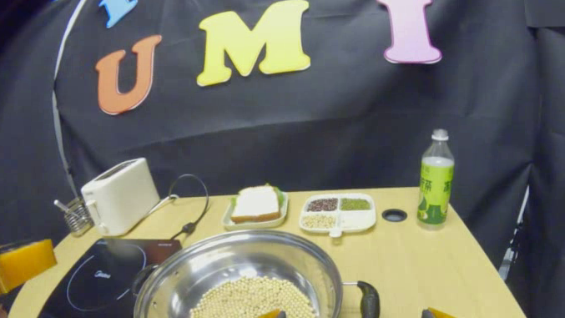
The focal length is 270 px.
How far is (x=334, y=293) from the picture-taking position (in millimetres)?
259

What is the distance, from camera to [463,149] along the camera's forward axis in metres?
0.718

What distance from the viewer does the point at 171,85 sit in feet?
2.832

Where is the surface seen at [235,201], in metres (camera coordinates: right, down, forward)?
(-0.119, 0.115, 0.662)

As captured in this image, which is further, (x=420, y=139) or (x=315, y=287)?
(x=420, y=139)

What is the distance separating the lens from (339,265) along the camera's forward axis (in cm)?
40.4

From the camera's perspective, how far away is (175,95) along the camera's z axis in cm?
86.8

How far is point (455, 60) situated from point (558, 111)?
1.234 ft

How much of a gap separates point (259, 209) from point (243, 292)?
251 mm

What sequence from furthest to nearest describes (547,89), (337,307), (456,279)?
(547,89)
(456,279)
(337,307)

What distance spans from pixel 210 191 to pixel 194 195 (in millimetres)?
73

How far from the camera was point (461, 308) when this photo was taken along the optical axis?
0.790 feet

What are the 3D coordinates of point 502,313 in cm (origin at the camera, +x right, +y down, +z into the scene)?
(27.8, 21.9, 20.3)

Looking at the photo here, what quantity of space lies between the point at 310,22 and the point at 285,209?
650mm

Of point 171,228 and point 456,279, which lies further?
point 171,228

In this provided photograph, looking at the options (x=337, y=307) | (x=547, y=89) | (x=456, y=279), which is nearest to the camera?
(x=337, y=307)

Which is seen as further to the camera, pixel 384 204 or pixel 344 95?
pixel 344 95

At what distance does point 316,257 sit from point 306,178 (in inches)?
20.95

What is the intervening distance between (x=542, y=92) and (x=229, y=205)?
3.420 ft

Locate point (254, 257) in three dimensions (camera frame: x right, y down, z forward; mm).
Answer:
(-50, 171, 397)

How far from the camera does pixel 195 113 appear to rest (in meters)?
0.873

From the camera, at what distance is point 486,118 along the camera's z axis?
669 mm

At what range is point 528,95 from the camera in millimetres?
593
